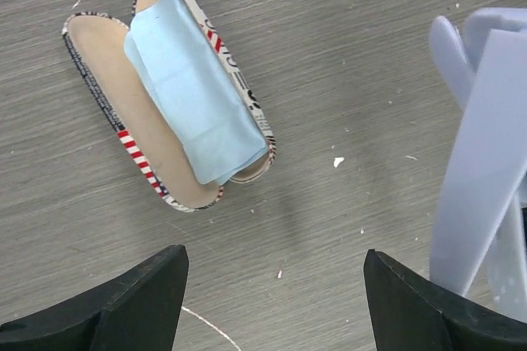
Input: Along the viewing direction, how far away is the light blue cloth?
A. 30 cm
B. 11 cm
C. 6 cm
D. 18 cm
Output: A. 30 cm
